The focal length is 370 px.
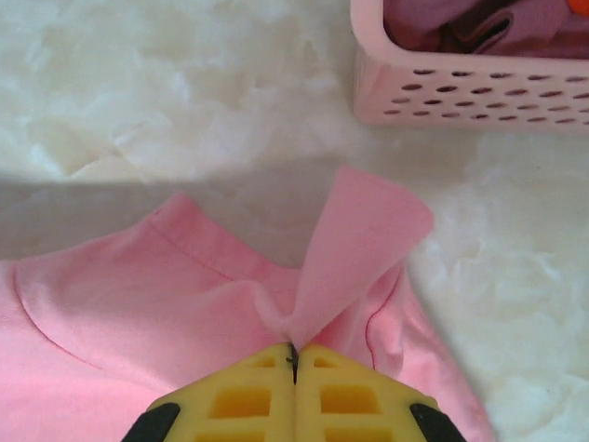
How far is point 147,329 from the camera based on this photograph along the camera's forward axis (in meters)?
0.159

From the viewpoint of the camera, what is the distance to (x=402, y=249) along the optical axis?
0.483ft

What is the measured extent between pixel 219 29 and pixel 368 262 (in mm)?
160

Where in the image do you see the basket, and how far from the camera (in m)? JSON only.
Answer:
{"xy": [461, 91], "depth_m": 0.153}

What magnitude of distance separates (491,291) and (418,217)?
81mm

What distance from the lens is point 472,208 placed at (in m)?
0.201

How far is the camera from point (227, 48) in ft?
0.685

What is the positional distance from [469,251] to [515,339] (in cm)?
5.2

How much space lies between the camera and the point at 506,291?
19.6cm

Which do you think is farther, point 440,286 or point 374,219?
point 440,286

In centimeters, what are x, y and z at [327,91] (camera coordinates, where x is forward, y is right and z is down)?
(20.7, 1.9, -7.3)

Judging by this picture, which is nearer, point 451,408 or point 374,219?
point 374,219

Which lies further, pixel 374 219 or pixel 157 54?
pixel 157 54

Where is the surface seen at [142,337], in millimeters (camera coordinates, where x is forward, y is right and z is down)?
(158, -66, 51)

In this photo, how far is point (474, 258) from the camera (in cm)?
19.8

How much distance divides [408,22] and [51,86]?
0.193 metres

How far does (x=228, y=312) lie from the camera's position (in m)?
0.164

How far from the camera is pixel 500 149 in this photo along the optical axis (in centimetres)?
20.5
